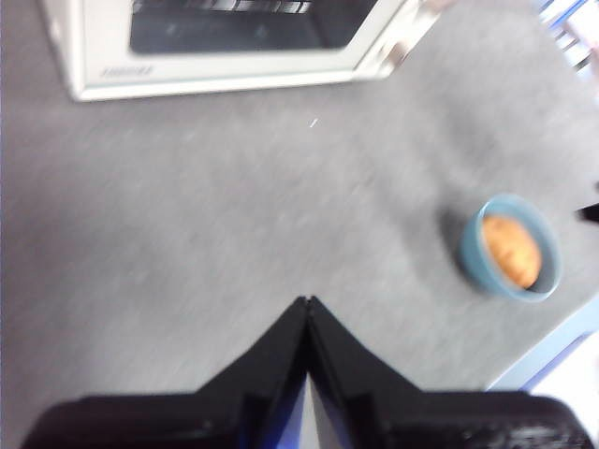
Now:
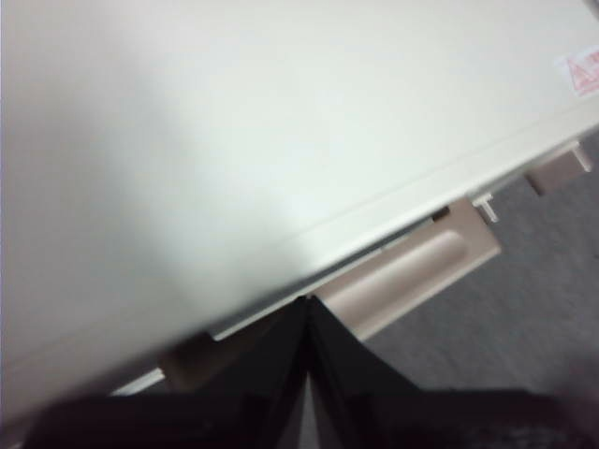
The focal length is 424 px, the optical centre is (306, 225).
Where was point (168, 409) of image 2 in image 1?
on the gripper
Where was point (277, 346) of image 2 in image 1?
on the gripper
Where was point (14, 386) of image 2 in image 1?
out of view
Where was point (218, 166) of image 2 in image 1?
out of view
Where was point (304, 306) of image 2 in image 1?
on the gripper
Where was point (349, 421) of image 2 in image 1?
on the gripper
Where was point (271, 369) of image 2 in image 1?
on the gripper
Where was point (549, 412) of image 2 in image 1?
on the gripper
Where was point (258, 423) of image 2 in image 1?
on the gripper
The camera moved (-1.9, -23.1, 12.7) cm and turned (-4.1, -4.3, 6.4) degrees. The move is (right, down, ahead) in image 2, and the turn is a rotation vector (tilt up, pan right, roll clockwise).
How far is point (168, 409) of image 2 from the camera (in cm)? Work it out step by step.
In image 1: it moves with the camera, so can't triangulate
Depth by eye: about 5.5 cm
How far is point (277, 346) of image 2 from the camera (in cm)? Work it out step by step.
In image 1: it moves with the camera, so can't triangulate
Depth by eye: about 9.7 cm
